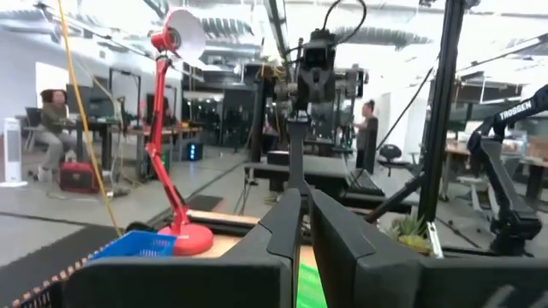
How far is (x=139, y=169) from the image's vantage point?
4.41 metres

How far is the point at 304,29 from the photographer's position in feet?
14.20

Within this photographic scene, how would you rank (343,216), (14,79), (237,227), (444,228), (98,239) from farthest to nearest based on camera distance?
(14,79)
(444,228)
(98,239)
(237,227)
(343,216)

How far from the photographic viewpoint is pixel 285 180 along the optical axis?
120.1 centimetres

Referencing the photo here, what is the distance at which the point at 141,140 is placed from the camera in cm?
464.0

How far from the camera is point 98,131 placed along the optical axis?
12.192 feet

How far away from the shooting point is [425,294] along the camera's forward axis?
3.6cm

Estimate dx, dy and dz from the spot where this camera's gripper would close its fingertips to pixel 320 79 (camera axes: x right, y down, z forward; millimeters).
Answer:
(75, -166, 423)

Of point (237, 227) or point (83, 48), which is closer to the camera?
point (237, 227)

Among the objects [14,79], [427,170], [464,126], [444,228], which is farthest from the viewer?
[464,126]

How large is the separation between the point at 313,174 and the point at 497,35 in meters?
4.93

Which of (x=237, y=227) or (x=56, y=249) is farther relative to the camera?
(x=56, y=249)

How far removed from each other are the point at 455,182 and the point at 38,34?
270.99 inches

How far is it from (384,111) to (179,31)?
14.437 feet

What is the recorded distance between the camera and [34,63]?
4167 millimetres

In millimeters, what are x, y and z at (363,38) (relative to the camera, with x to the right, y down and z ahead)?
(1425, -1929, 4516)

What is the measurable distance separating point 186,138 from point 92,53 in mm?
2038

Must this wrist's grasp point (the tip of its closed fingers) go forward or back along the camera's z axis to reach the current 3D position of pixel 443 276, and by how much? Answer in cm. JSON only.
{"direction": "back", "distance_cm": 7.5}

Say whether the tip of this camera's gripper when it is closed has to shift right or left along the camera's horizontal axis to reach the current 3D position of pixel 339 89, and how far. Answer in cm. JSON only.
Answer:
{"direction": "right", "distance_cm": 11.7}

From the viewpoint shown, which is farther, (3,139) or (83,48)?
(83,48)

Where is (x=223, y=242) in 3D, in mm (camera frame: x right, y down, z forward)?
(-146, 235, 756)

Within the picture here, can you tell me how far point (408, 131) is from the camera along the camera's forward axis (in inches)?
182.69

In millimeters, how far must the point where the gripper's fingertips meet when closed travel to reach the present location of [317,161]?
1377

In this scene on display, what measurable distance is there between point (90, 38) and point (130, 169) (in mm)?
2134

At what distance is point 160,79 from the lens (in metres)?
0.77

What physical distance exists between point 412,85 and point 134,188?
4.61 m

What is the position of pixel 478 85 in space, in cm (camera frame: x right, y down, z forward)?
(349.6, -122.6, 475.5)
